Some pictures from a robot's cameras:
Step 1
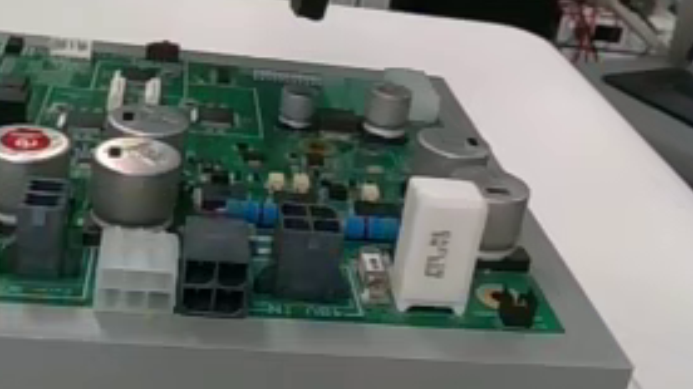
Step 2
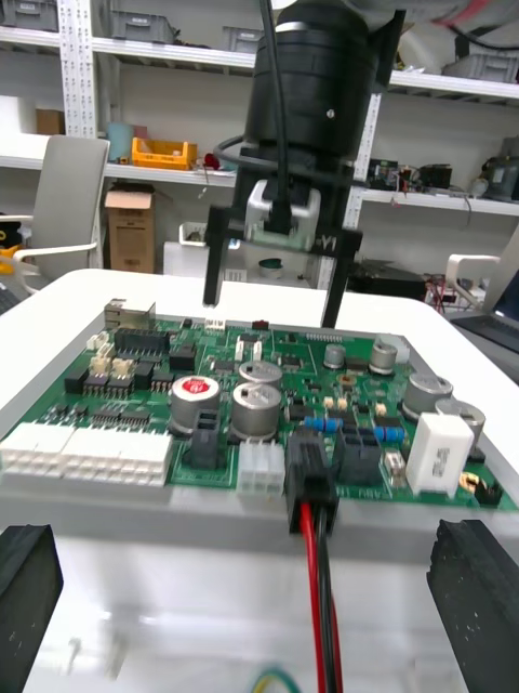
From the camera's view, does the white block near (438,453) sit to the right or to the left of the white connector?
right
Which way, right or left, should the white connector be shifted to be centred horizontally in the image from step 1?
right
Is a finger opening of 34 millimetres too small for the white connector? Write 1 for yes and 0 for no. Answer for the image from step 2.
0
